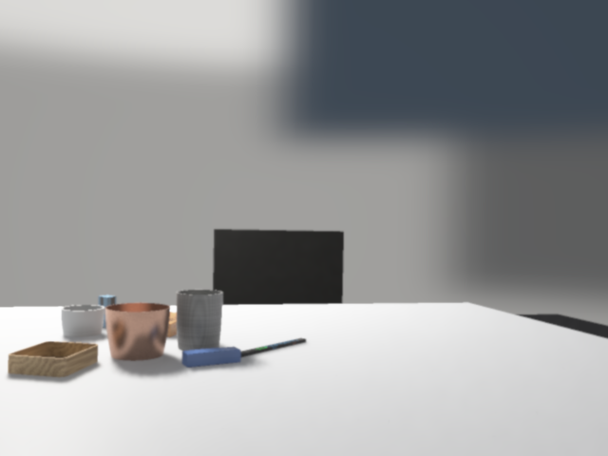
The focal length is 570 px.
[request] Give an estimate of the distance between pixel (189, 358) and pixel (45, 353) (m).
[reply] Approximately 0.243 m.
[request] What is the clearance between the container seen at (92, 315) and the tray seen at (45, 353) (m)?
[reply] Approximately 0.159 m.
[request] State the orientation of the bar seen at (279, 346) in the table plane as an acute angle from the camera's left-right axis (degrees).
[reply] Approximately 52 degrees.
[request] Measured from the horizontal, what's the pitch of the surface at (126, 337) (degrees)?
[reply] Approximately 82 degrees.
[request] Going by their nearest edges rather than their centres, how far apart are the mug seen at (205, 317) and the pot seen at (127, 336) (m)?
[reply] Approximately 0.019 m.
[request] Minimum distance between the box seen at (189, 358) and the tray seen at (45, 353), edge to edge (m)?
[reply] Approximately 0.134 m.
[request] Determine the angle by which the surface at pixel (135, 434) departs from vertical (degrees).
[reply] Approximately 90 degrees.
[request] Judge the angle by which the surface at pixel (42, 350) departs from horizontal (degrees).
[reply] Approximately 90 degrees.
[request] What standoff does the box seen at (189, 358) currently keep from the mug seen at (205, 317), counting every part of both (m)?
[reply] Approximately 0.065 m.
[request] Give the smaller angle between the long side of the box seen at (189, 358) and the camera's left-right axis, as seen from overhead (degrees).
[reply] Approximately 30 degrees.
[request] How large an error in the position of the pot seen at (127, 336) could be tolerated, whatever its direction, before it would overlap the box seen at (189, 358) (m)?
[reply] Approximately 0.055 m.
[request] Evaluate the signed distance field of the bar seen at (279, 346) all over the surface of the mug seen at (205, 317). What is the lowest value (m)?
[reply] Approximately 0.056 m.
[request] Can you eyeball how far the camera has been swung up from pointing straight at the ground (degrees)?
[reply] Approximately 90 degrees.
